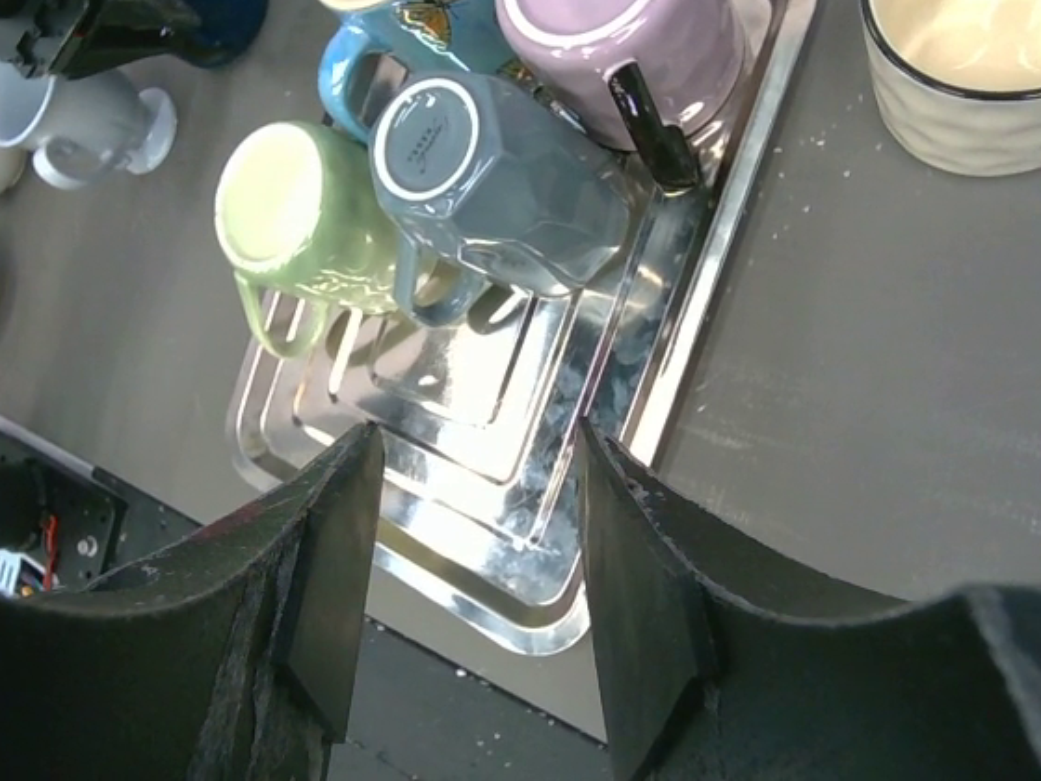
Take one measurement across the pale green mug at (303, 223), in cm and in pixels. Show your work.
Actual size ~ 9.5 cm
Endpoints: (267, 125), (334, 308)
Apparent size = sqrt((334 - 267)**2 + (308 - 125)**2) = 195 px
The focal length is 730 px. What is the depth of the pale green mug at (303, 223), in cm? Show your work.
Depth = focal length * actual size / apparent size = 730 * 9.5 / 195 = 35.6 cm
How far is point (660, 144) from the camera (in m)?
0.290
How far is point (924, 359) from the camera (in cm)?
28.3
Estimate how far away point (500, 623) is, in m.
0.350
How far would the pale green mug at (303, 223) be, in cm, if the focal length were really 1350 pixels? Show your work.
Depth = focal length * actual size / apparent size = 1350 * 9.5 / 195 = 65.8 cm
